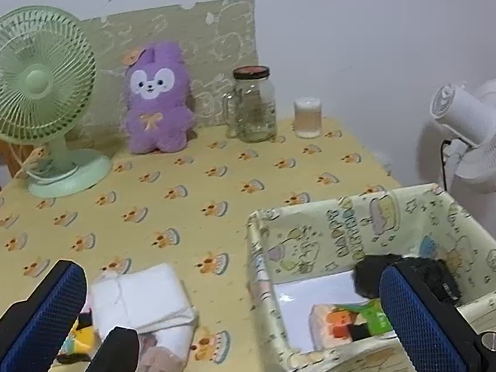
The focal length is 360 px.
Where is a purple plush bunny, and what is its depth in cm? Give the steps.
Location: (159, 118)
Edge pixels: (127, 98), (186, 97)
Apparent size = sqrt((186 - 127)**2 + (98 - 97)**2) = 59 px
Actual size ~ 11.8 cm
Depth = focal length * actual size / apparent size = 360 * 11.8 / 59 = 72.0 cm
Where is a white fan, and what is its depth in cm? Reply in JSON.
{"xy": [493, 121], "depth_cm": 64.8}
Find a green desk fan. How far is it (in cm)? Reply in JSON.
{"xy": [30, 66], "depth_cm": 44.2}
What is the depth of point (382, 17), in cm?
73.0
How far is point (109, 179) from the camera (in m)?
0.61
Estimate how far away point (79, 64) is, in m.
0.50
